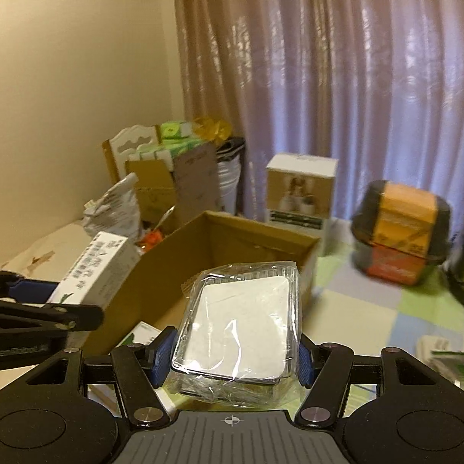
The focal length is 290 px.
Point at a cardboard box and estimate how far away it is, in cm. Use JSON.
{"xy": [216, 240], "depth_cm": 51.8}
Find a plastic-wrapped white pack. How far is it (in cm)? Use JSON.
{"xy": [235, 353], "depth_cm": 11.7}
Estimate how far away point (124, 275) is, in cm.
22.1
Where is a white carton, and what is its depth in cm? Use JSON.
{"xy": [95, 277], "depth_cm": 19.5}
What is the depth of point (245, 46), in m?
1.257
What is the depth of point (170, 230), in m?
1.221
